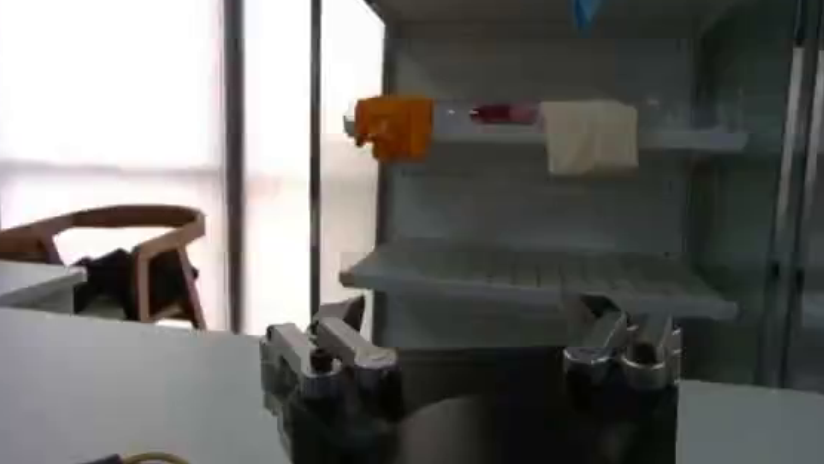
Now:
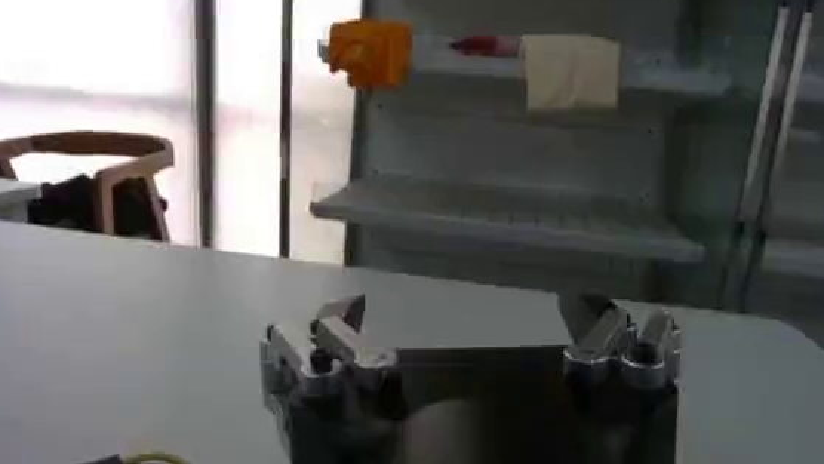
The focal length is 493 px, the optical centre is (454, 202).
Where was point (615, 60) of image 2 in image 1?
[633, 123]
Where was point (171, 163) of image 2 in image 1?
[202, 234]
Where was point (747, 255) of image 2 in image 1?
[784, 307]
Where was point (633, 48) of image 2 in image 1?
[648, 110]
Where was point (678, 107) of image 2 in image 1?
[698, 161]
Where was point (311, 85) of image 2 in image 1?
[339, 155]
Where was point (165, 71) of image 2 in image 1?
[198, 145]
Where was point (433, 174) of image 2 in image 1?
[458, 236]
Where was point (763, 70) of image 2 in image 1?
[781, 128]
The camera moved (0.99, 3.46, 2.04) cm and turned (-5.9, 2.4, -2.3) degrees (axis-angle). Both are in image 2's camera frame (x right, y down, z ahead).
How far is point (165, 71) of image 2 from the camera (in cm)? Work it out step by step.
Same point in image 1: (198, 145)
Lens distortion: small
With the camera's turn undone = (198, 145) rotated by (5.9, -2.4, 2.3) degrees = (170, 80)
Disparity in y = 80 - 71 = 9 px, too small to triangulate
Depth by eye ~ 187.0 cm
